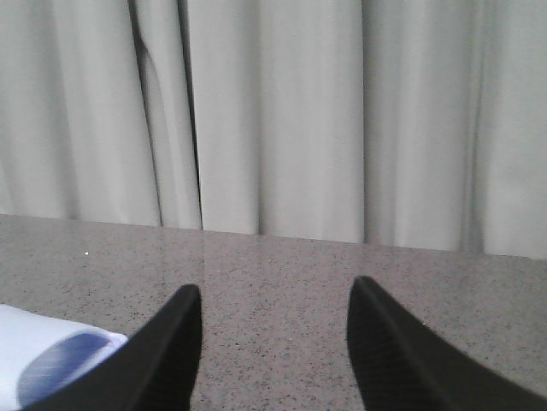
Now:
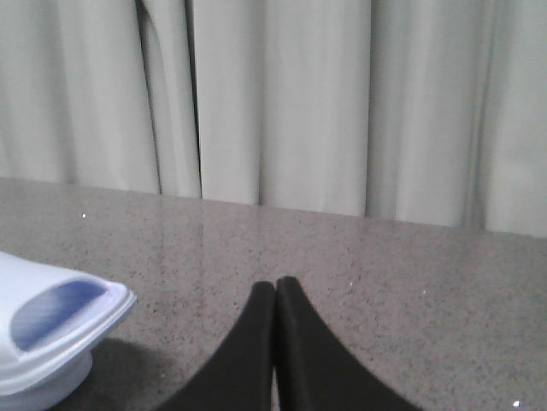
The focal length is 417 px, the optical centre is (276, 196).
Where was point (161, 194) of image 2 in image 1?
[162, 227]
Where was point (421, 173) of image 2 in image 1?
[418, 199]
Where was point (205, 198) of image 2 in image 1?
[206, 229]
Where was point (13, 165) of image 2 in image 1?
[15, 202]
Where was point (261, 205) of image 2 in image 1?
[261, 234]
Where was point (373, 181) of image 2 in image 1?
[371, 208]
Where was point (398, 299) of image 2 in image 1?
hidden
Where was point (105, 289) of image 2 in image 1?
[107, 341]
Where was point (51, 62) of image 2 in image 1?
[51, 102]
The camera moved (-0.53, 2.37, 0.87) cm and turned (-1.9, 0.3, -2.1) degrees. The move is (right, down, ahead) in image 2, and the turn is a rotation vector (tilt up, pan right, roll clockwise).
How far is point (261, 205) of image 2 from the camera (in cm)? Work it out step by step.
Same point in image 1: (261, 234)
Lens distortion: small
With the camera's turn undone = (261, 234) rotated by (1.9, -0.3, 2.1) degrees = (258, 219)
Disparity in y = 219 - 205 = 14 px
Pixels from centre = 219 - 196 = 23 px
Depth = (focal length × move down - pixels from centre × move ahead) / disparity = (417 × 2.37 - 23 × 0.87) / 14 = (988.29 - 20.01) / 14 = 968.28 / 14 = 69.2 cm
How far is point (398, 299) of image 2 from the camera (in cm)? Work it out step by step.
Same point in image 1: hidden, so can't triangulate
Depth by eye ≈ 41.4 cm
